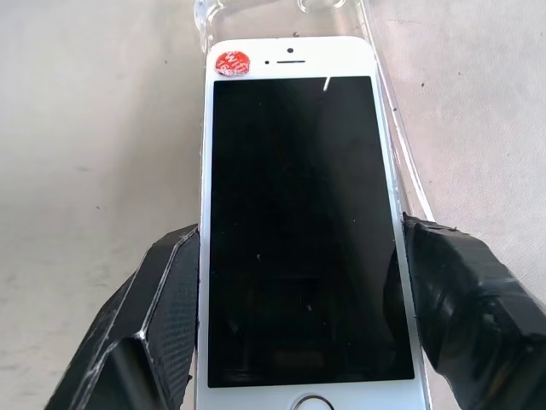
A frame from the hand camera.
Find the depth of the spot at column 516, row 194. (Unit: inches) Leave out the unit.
4.4
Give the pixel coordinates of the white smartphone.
column 294, row 222
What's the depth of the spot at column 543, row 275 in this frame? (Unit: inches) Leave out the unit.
4.1
